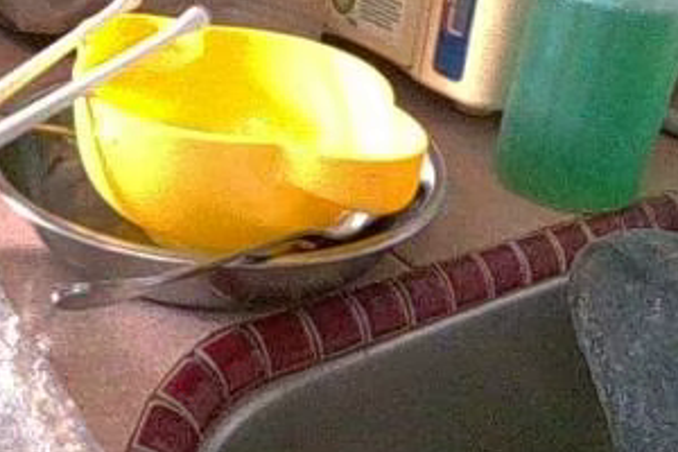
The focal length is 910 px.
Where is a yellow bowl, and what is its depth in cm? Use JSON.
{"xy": [292, 159], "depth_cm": 26.3}
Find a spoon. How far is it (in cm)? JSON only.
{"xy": [91, 292], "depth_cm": 28.5}
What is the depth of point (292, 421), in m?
0.285
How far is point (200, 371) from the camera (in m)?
0.264
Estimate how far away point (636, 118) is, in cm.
34.3
